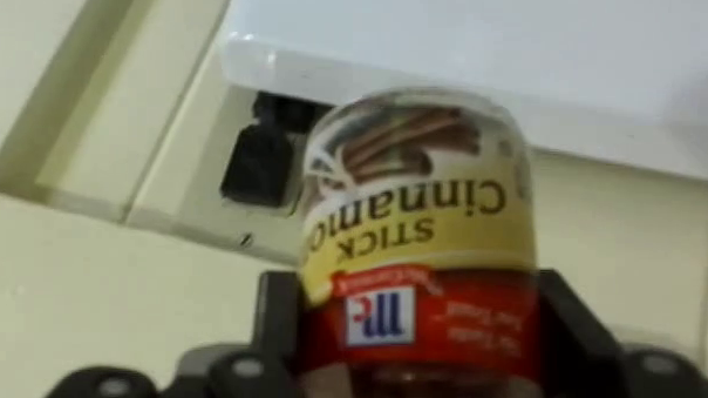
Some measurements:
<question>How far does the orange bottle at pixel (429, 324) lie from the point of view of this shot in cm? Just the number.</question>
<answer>13.8</answer>
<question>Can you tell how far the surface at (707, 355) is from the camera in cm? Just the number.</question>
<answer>35.2</answer>
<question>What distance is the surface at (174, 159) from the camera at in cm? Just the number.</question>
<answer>41.7</answer>
